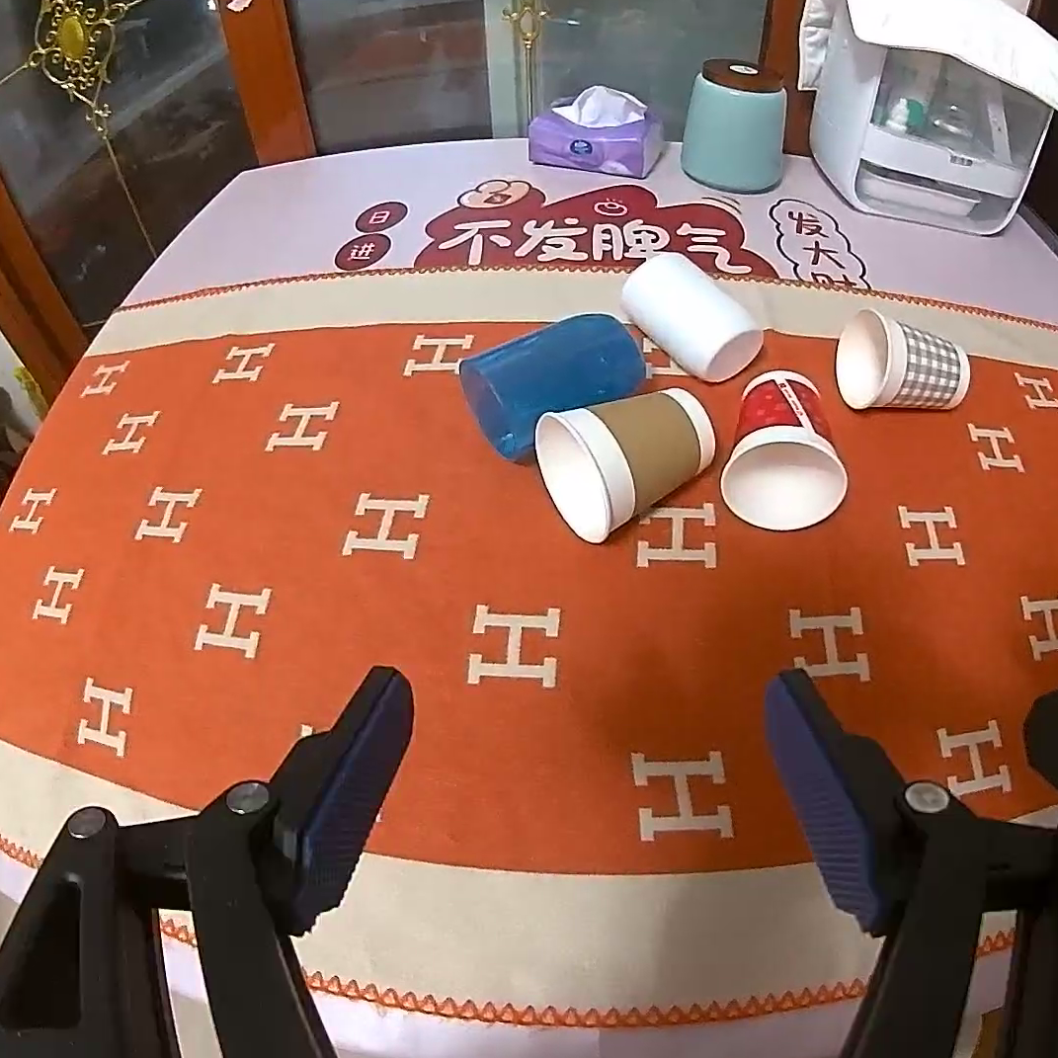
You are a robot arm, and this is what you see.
[request] If a robot misplaced the grey-checked cup near (904,361) onto the blue cup near (553,377)'s location, which direction in the image fixes it, left or right?
[reply] right
[request] Which one, the blue cup near (553,377) or the red paper cup near (785,451), is not the leftmost of the two?
[reply] the red paper cup
[request] Suppose you skip the blue cup near (553,377) except when it is farther from the camera than the teal canister. Do you skip the blue cup near (553,377)?
[reply] yes
[request] Scanning the photo bottom row first and moving up, which gets encountered later, the teal canister or the brown-sleeved paper cup near (622,461)?
[reply] the teal canister
[request] Measuring in pixels up from the bottom edge of the photo, is the teal canister at a lesser height than the brown-sleeved paper cup near (622,461)?
[reply] no
